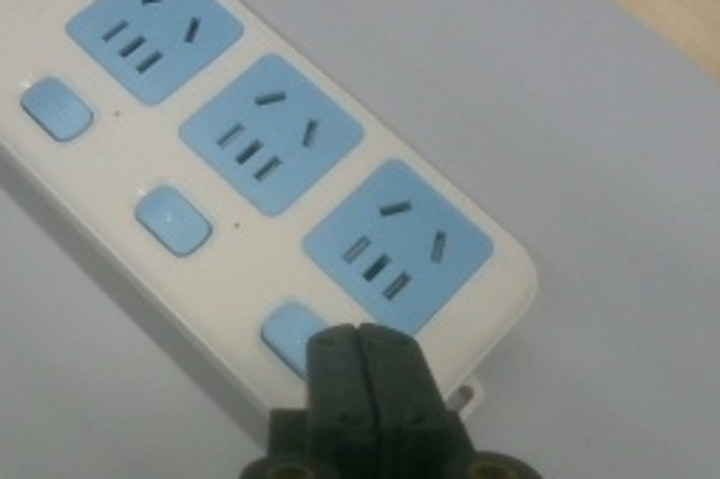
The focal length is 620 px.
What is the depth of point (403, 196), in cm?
14.9
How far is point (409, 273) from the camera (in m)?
0.144
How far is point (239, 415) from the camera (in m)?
0.164
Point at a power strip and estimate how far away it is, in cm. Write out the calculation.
Location: (270, 213)
Endpoints: (119, 267), (314, 65)
Apparent size = √((314 - 119)² + (267 - 65)²) = 281 px
True size ≈ 7.1 cm
Distance = focal length × true size / apparent size = 620 × 7.1 / 281 = 15.7 cm
